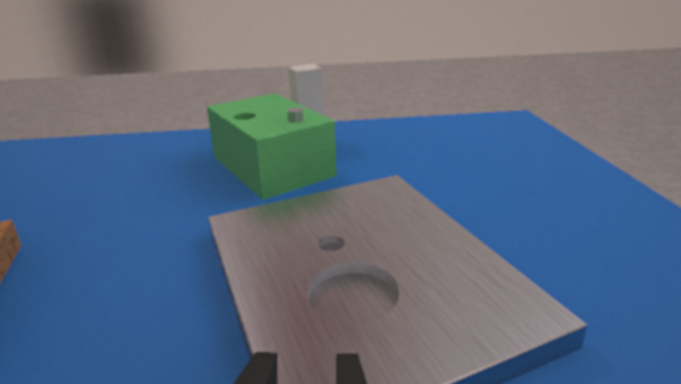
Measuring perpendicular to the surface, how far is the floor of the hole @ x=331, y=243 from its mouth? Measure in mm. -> 5 mm.
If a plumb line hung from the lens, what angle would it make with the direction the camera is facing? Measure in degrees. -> 62 degrees.
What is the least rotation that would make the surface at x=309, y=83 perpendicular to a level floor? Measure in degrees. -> 0 degrees.
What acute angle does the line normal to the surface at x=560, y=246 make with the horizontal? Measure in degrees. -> 90 degrees.
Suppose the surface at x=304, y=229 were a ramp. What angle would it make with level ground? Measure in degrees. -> 0 degrees.
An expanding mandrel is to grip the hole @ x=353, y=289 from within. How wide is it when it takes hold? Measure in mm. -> 41 mm.
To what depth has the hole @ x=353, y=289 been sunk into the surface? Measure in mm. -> 7 mm.
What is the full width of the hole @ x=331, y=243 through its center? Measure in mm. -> 14 mm.
